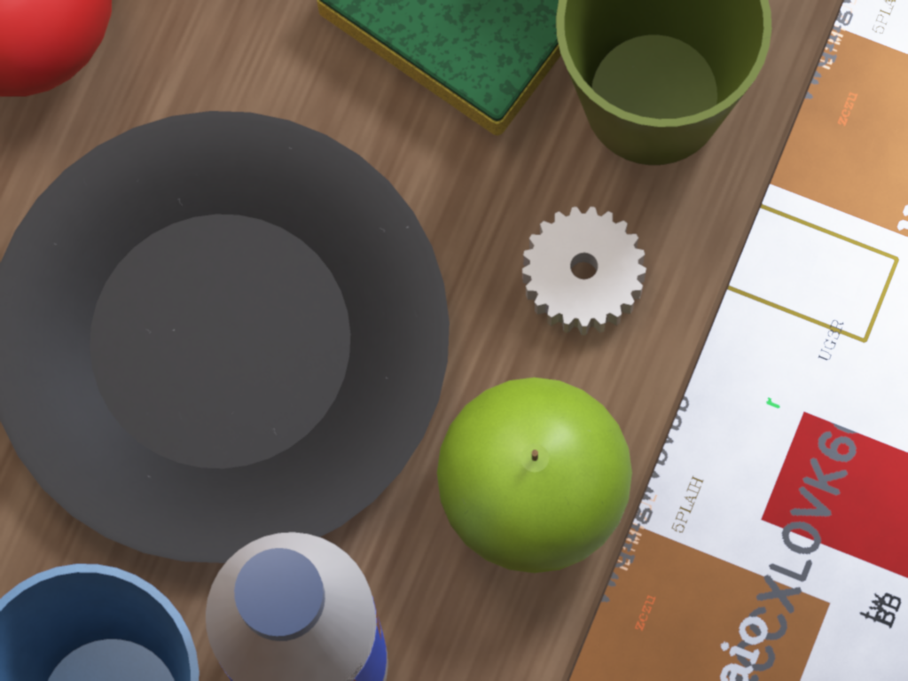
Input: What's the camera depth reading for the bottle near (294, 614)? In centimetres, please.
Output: It's roughly 112 cm from the lens.
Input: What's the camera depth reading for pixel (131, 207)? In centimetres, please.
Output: It's roughly 134 cm from the lens.
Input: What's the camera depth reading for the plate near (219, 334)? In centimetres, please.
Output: It's roughly 133 cm from the lens.
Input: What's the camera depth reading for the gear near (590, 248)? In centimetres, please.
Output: It's roughly 133 cm from the lens.
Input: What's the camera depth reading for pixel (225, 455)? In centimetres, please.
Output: It's roughly 132 cm from the lens.
